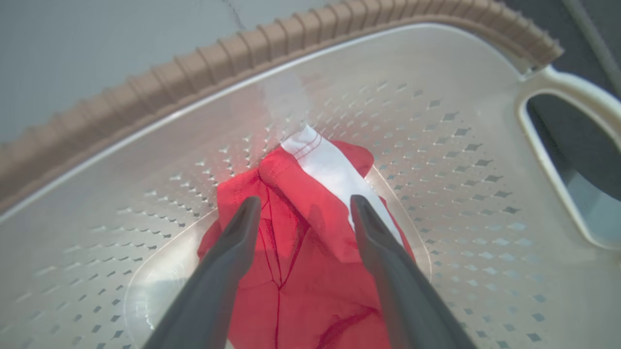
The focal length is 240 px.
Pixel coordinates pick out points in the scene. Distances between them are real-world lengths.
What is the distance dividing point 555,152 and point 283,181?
35.0cm

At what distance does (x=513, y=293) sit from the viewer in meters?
0.151

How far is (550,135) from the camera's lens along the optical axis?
27.1cm

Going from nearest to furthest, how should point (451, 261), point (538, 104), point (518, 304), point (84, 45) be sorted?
1. point (518, 304)
2. point (451, 261)
3. point (84, 45)
4. point (538, 104)

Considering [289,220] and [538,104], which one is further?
[538,104]

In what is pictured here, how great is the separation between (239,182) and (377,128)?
0.104 metres

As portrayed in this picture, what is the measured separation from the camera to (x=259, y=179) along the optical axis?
15.5 centimetres

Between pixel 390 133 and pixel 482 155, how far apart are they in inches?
2.37

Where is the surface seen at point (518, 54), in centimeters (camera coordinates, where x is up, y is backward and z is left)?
(6.0, -10.3, -9.5)

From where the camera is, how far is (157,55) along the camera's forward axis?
234mm

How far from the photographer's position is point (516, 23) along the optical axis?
0.309 feet

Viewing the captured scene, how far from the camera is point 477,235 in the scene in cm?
17.3

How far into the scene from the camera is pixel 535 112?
10.46 inches

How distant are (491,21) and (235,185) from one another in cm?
15.5

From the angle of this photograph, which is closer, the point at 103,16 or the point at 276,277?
the point at 276,277

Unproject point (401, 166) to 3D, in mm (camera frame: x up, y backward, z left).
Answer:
(16, -196, -76)

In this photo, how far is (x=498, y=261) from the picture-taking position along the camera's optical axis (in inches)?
6.39

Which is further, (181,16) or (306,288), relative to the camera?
(181,16)

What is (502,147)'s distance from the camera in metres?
0.133

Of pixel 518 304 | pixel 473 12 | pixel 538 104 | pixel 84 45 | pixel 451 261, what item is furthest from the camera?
pixel 538 104

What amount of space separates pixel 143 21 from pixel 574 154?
0.502 metres

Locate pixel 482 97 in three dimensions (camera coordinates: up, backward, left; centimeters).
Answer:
(4.8, -12.5, -9.3)
